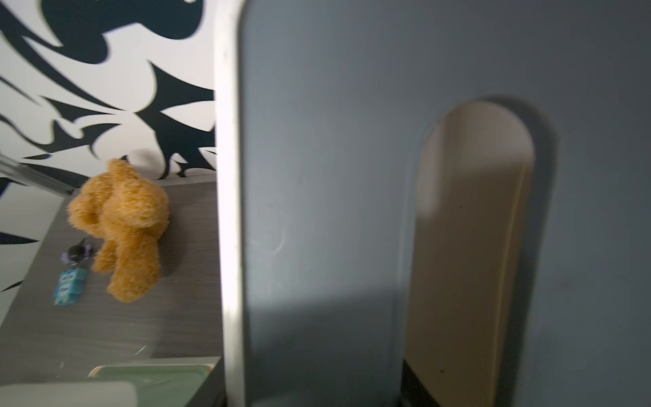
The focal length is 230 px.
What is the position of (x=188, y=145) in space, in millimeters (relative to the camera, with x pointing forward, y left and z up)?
(492, 270, 120)

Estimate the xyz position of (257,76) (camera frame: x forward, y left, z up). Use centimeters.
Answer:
(4.5, 1.1, 2.4)

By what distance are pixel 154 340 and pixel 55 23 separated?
1.592ft

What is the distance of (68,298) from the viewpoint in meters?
0.511

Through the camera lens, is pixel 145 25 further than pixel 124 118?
No

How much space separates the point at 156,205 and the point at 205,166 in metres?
0.178

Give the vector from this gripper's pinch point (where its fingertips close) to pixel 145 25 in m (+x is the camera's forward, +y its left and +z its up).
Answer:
(0.195, 0.213, 0.264)

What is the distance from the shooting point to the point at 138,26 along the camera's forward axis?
11.48 inches

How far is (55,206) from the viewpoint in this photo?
0.672 meters

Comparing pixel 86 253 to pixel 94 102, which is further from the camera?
pixel 86 253

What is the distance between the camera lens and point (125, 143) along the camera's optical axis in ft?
1.636

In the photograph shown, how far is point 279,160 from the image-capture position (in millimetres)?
47

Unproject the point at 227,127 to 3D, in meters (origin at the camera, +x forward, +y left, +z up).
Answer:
(0.046, 0.017, 0.015)

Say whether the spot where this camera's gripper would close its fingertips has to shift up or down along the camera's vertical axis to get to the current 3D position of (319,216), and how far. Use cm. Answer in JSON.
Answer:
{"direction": "up", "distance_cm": 4.8}

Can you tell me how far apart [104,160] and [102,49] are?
0.335 meters

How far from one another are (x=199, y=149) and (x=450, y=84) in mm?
537

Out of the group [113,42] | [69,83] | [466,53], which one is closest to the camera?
[466,53]

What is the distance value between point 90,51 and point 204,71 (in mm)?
157

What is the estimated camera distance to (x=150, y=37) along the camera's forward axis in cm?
30.3

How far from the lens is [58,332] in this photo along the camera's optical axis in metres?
0.510

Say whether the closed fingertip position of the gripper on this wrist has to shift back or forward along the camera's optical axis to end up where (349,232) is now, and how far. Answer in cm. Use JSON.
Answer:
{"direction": "back", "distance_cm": 4.8}

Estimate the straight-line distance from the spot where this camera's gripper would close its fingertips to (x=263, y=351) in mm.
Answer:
53

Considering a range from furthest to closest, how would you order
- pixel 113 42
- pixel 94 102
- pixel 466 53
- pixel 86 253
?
pixel 86 253 → pixel 94 102 → pixel 113 42 → pixel 466 53

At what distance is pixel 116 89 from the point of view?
14.82 inches

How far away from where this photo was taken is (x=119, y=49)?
31.9 centimetres

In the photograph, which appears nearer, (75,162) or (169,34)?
(169,34)
